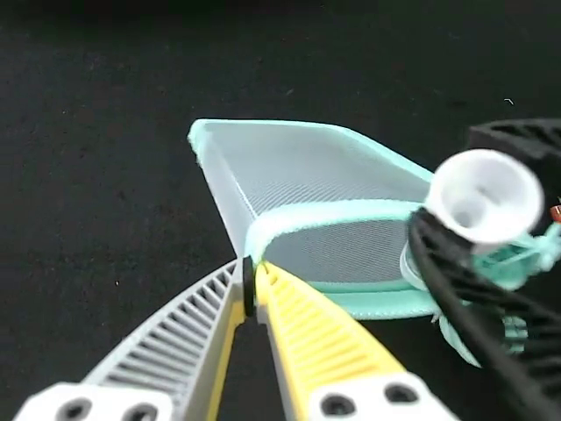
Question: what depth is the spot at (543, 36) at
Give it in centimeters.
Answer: ~38.6 cm.

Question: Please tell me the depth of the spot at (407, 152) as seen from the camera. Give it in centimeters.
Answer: ~33.0 cm.

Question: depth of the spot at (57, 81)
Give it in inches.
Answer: ~14.4 in.

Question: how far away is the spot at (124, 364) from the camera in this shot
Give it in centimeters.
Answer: ~8.2 cm.

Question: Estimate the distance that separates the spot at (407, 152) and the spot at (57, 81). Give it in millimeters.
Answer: ~317 mm.

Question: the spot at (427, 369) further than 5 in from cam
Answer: Yes.

